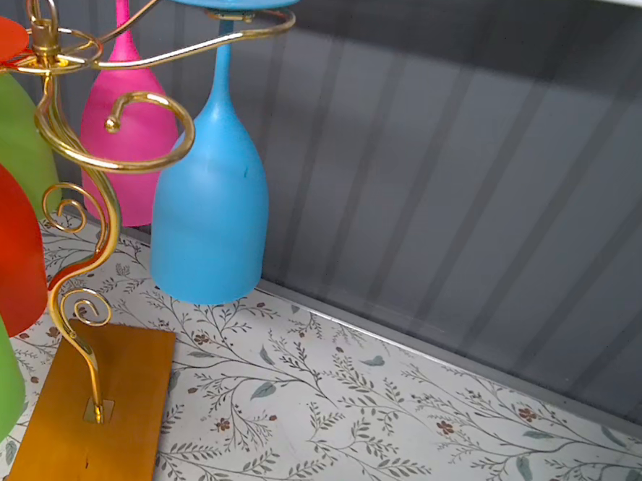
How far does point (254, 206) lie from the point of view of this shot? Around 29.9 cm.
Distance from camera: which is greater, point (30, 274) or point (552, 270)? Point (552, 270).
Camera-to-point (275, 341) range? Around 55.7 cm.
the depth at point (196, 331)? Around 53.9 cm.
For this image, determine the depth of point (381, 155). Around 54.2 cm.
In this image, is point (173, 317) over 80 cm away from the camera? No.
